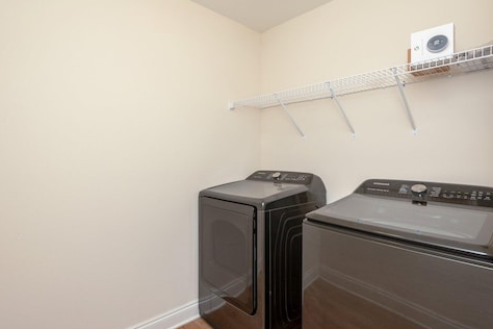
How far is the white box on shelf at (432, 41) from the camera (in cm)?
138.8
